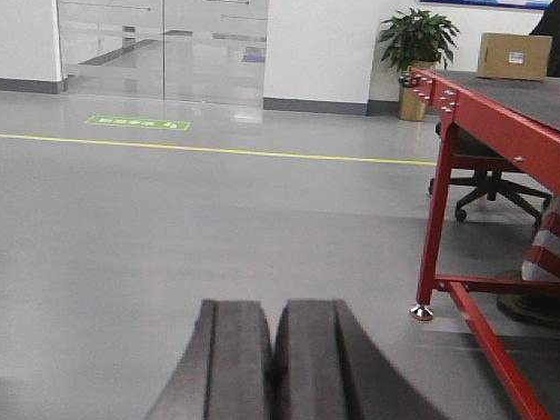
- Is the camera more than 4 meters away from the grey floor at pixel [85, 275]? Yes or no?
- no
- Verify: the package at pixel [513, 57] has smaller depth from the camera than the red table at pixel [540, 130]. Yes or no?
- no
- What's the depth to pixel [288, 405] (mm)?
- The depth is 87 millimeters.
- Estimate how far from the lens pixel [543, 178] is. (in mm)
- Around 1095 millimeters.
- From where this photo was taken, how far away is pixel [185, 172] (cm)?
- That's 309.2 centimeters.
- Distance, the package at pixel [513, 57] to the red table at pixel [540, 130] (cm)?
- It comes to 85.8 centimeters.
